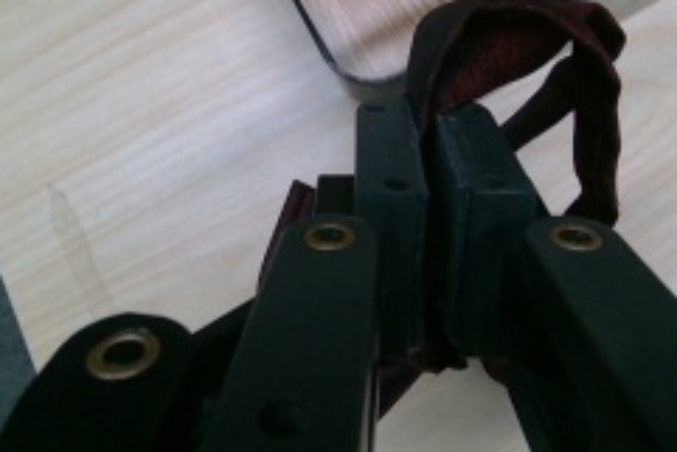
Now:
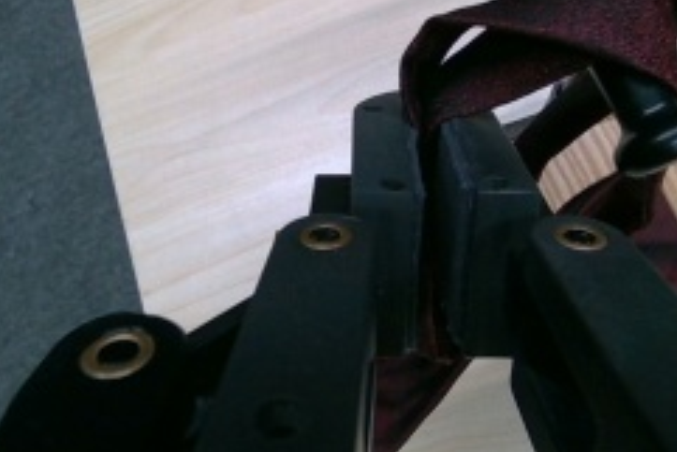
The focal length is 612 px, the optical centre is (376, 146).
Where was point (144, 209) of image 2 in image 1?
out of view
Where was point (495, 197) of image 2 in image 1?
on the gripper
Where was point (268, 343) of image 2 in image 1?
on the gripper
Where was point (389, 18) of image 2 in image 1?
out of view
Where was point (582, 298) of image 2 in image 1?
on the gripper
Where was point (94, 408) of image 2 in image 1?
on the gripper
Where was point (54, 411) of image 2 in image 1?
on the gripper
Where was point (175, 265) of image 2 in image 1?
out of view
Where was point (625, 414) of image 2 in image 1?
on the gripper
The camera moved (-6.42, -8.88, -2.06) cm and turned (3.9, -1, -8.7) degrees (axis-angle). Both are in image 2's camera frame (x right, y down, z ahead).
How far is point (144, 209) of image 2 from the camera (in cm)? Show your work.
In image 1: out of view, so can't triangulate
Depth ~ 28.2 cm
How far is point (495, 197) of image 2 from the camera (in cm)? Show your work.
In image 1: it moves with the camera, so can't triangulate
Depth ~ 8.5 cm
